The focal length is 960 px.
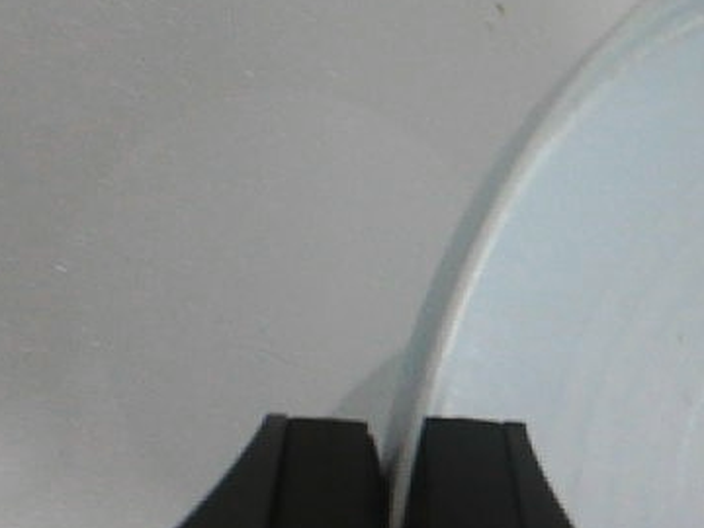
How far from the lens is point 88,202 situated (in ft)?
0.692

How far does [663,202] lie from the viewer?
14.0 cm

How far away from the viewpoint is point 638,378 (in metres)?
0.142

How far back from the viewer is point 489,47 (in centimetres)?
25.3

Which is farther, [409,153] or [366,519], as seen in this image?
[409,153]

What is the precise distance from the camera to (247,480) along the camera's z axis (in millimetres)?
100

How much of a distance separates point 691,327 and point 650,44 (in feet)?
0.141

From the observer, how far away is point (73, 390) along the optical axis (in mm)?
210

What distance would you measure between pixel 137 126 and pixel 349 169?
0.052m

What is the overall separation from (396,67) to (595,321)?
121mm

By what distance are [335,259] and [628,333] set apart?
4.19 inches

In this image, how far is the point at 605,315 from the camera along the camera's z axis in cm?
13.9

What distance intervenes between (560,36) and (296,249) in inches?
3.83

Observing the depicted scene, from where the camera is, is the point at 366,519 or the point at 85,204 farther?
the point at 85,204

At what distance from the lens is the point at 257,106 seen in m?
0.227

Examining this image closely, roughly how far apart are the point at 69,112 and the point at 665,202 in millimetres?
129

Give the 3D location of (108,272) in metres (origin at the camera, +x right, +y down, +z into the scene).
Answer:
(-0.053, 0.002, 0.213)

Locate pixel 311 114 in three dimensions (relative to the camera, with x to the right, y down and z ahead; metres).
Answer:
(-0.010, -0.036, 0.232)

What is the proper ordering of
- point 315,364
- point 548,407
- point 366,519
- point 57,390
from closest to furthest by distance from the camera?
point 366,519 < point 548,407 < point 57,390 < point 315,364

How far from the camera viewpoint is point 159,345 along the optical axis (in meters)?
0.218

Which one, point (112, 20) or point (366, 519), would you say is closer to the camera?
point (366, 519)

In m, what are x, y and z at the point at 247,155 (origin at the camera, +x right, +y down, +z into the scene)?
(-0.024, -0.025, 0.226)

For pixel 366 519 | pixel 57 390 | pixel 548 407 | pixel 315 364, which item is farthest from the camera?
pixel 315 364
